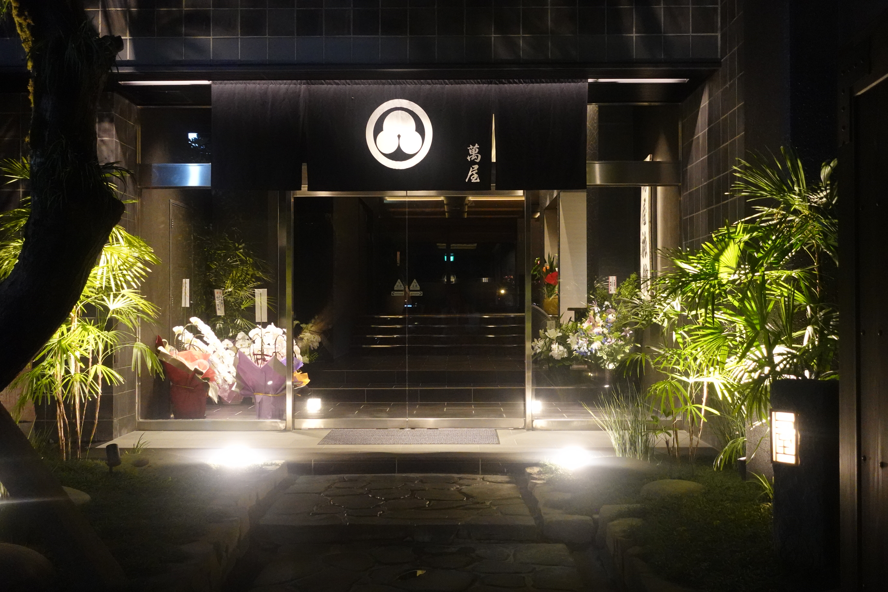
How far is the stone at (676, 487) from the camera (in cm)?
580.0
